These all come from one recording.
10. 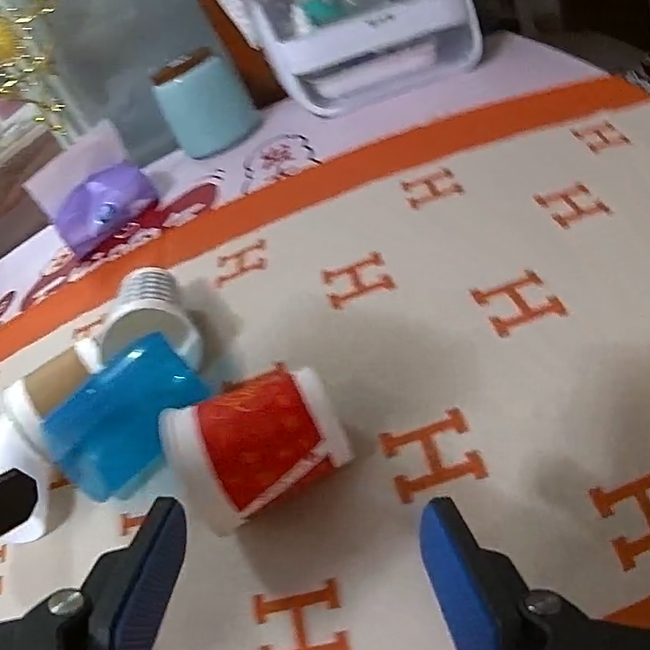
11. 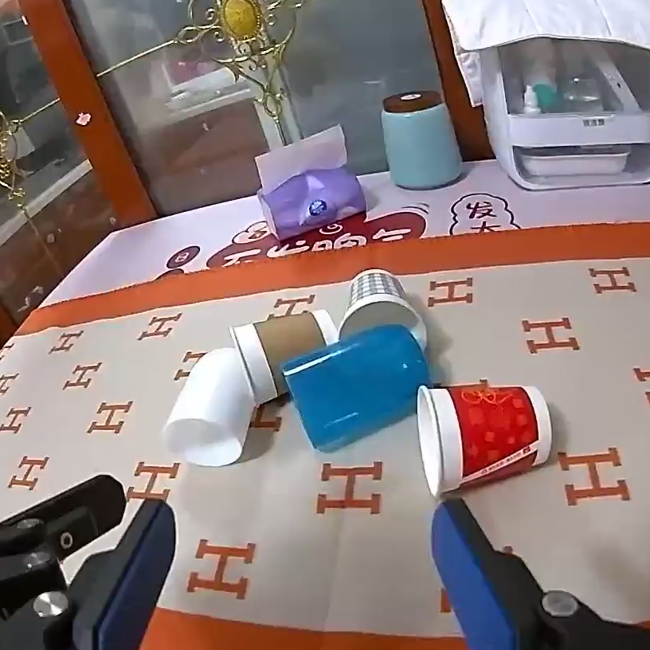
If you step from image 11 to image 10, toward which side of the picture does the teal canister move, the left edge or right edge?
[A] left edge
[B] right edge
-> [A] left edge
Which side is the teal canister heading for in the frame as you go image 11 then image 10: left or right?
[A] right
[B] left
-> [B] left
